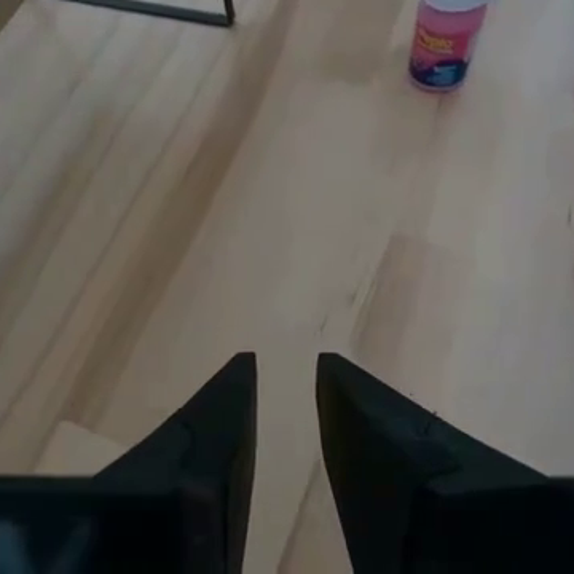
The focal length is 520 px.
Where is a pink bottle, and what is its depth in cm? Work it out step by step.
Position in the image: (444, 66)
Endpoints: (415, 37), (472, 48)
Size in the image = sqrt((472 - 415)**2 + (48 - 37)**2) = 58 px
Physical size ~ 3.5 cm
Distance = focal length * physical size / size in the image = 520 * 3.5 / 58 = 31.4 cm
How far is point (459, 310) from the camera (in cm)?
27.0
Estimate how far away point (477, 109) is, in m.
0.32
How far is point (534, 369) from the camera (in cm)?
25.2
